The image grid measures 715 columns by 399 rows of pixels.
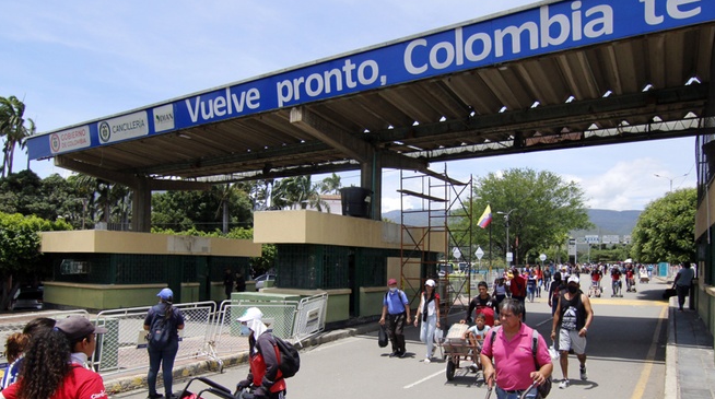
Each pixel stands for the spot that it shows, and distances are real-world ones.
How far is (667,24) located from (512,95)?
4.79 metres

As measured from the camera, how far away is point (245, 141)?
63.1ft

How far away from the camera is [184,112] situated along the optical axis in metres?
16.4

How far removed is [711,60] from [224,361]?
11.5 meters

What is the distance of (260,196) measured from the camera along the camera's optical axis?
72.5 m

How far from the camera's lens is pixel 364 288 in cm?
1740

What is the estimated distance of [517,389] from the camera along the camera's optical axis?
15.0 ft

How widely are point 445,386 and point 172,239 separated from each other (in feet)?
51.7

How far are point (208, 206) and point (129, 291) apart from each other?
3684 cm

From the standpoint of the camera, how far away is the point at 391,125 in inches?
662

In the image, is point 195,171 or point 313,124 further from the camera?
point 195,171

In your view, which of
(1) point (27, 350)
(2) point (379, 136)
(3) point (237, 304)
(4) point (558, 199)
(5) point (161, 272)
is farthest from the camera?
(4) point (558, 199)

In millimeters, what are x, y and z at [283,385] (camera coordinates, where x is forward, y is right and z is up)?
(5356, -707, -1788)

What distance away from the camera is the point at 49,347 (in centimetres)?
301

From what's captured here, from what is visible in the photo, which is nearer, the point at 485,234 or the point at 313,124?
the point at 313,124

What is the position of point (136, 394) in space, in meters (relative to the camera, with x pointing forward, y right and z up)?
(8.74, -3.42, -3.02)

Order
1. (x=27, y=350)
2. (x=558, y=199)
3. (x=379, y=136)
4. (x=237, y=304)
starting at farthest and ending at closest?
(x=558, y=199), (x=379, y=136), (x=237, y=304), (x=27, y=350)

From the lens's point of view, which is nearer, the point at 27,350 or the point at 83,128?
the point at 27,350

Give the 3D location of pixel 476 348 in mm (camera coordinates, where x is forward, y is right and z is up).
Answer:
(8815, 1910, -2392)

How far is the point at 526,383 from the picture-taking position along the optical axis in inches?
180

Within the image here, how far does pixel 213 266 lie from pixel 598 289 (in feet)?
67.3

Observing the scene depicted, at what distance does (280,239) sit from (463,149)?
798 centimetres

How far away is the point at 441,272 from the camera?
2346cm
